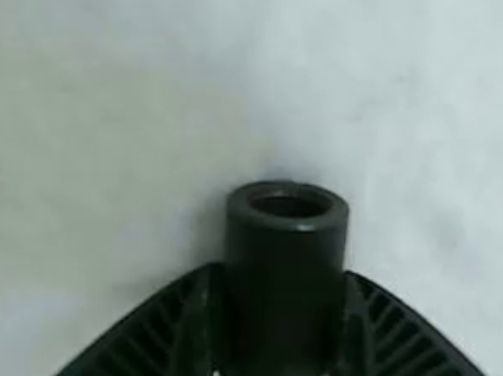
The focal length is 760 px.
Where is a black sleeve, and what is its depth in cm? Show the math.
Pixel: (285, 259)
Edge pixels: (229, 301), (341, 306)
Size in the image = sqrt((341 - 229)**2 + (306 - 301)**2) = 112 px
True size ~ 1.9 cm
Distance = focal length * true size / size in the image = 760 * 1.9 / 112 = 12.9 cm
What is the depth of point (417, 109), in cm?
14.2
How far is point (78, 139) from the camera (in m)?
0.14
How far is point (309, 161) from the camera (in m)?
0.14
